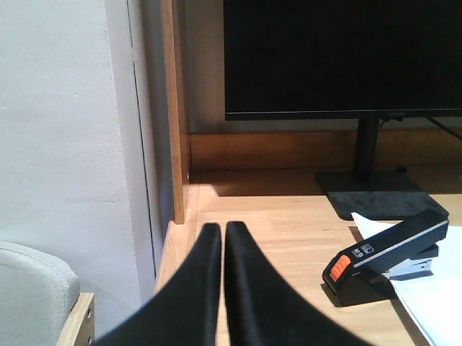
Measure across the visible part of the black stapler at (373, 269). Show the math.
Actual size: about 14.5 cm
Opposite edges: (332, 290), (445, 235)
Apparent size = sqrt((445 - 332)^2 + (290 - 235)^2) = 126 px
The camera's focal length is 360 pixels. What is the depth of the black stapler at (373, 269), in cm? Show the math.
Distance from the camera = focal length * actual size / apparent size = 360 * 14.5 / 126 = 41.4 cm
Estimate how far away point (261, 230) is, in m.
0.54
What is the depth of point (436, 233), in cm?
40.3
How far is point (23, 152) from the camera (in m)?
0.51
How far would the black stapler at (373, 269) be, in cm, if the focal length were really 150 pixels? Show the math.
Distance from the camera = focal length * actual size / apparent size = 150 * 14.5 / 126 = 17.3 cm
